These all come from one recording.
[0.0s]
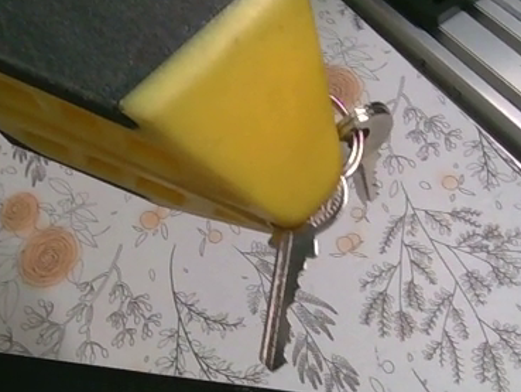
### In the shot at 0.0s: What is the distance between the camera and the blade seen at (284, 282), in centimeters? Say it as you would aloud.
nine centimetres

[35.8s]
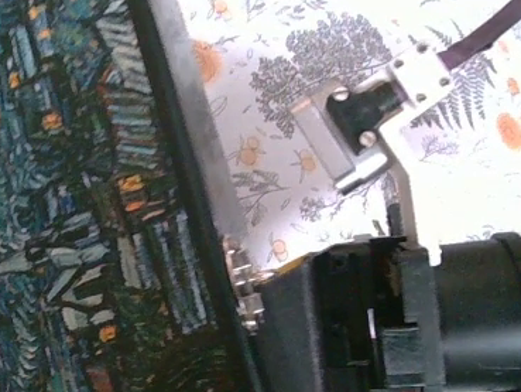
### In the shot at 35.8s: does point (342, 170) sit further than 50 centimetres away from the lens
no

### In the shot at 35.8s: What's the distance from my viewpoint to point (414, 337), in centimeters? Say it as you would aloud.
seventeen centimetres

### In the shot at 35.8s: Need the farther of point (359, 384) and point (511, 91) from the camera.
point (511, 91)

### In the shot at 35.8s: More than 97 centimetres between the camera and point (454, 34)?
no

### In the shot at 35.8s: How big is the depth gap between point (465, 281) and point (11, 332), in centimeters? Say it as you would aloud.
eight centimetres

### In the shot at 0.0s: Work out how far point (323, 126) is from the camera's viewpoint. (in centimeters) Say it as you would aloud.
nine centimetres

